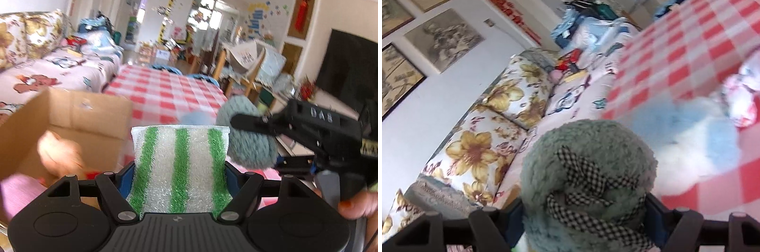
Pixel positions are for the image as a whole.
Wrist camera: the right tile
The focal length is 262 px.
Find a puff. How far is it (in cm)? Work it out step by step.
Location: (589, 188)
Edges: (520, 193), (647, 193)
Size in pixels = 647 − 520 = 127 px
Real size ≈ 5.9 cm
Depth = focal length × real size / size in pixels = 262 × 5.9 / 127 = 12.2 cm
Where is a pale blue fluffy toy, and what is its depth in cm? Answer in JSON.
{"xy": [686, 132], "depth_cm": 27.0}
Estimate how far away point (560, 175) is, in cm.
11.3
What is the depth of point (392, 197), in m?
1.04
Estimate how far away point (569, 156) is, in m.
0.12
